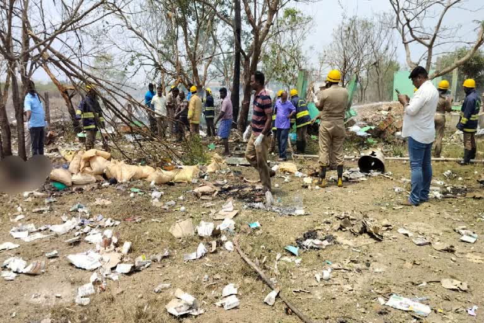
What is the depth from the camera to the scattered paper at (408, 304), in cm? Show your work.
Edge pixels: (388, 299), (431, 311)
Real size across the line of sight ≈ 31.8 cm
Size in the image = sqrt((431 - 388)^2 + (311 - 299)^2) = 45 px
Focal length ≈ 350 px
Distance = focal length * real size / size in the image = 350 * 31.8 / 45 = 247.3 cm
